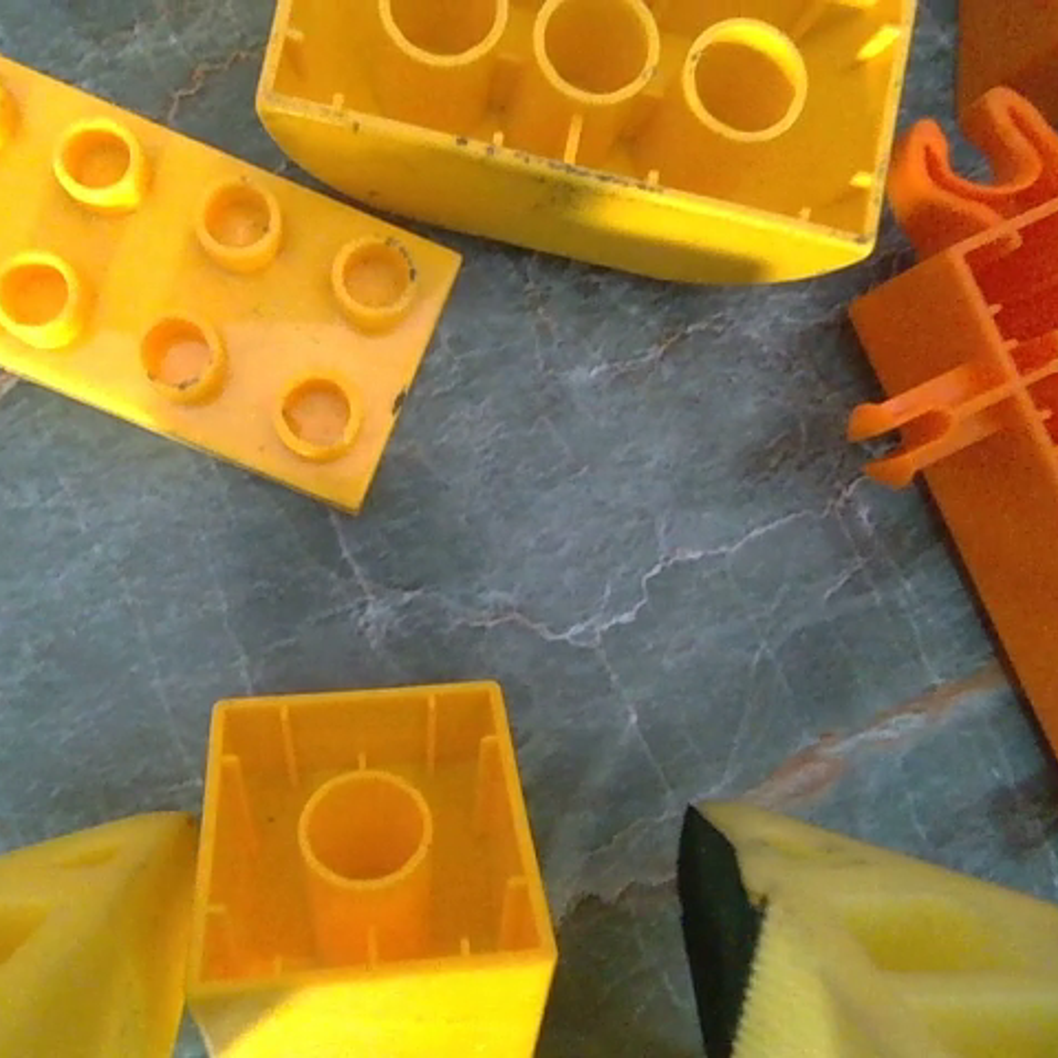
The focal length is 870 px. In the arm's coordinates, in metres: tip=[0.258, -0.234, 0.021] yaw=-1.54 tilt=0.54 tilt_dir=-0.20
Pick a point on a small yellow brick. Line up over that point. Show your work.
Small yellow brick: at (364, 840)
Where the gripper would land: (434, 852)
Gap right in the image ≈ -0.008 m
Gap up in the image ≈ 0.002 m
Image right, in the arm's axes = (cos(yaw), sin(yaw)) = (cos(-1.54), sin(-1.54)) = (0.031, -1.000)
Image up, in the arm's axes = (-sin(yaw), cos(yaw)) = (1.000, 0.031)
Move = gap right × image right + gap up × image up = -0.008 × (0.031, -1.000) + 0.002 × (1.000, 0.031) = (0.002, 0.008) m
Target = tip + move = (0.258, -0.234) + (0.002, 0.008) = (0.260, -0.226) m
Length of the move = √(0.002² + 0.008²) = 0.008 m
Lined up already (within 0.02 m)? 0.008 < 0.02, so yes
